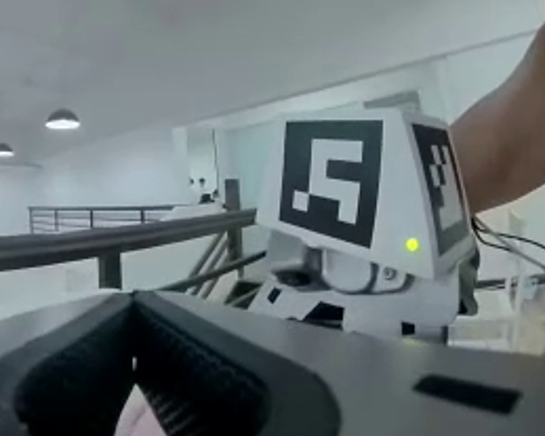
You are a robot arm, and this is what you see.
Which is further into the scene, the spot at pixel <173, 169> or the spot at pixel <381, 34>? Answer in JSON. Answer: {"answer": "spot at pixel <173, 169>"}
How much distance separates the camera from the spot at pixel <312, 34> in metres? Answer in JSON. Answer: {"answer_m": 3.43}
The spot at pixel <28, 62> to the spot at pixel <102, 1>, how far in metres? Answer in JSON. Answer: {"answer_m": 1.91}
